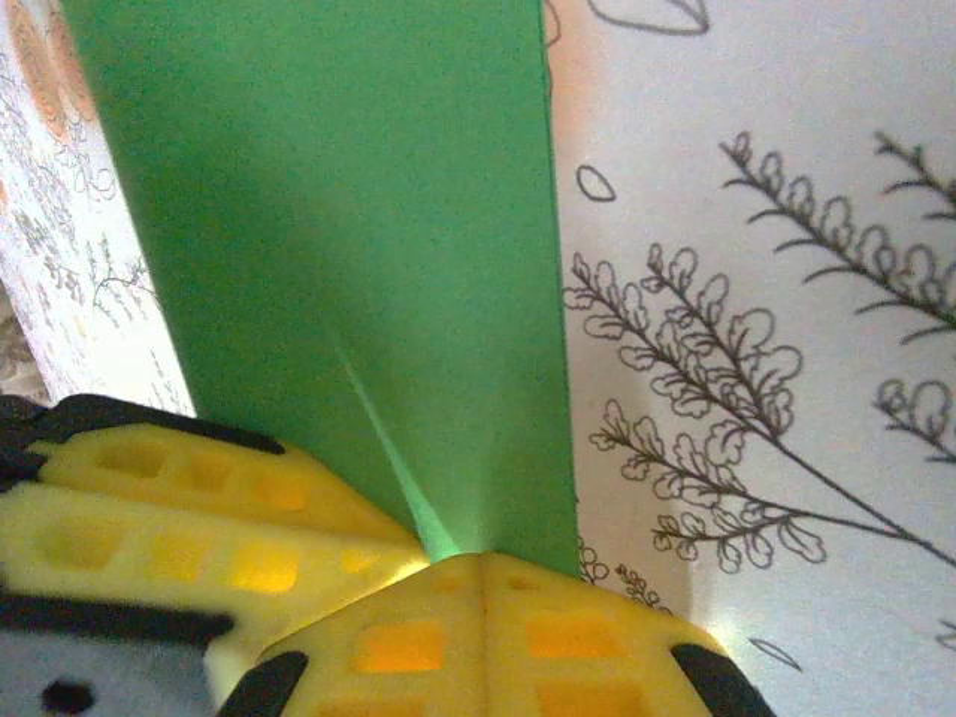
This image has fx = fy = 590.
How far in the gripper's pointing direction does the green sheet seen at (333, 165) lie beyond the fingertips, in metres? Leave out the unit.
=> 0.018
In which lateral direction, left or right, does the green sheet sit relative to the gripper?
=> left
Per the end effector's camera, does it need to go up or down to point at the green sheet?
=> up
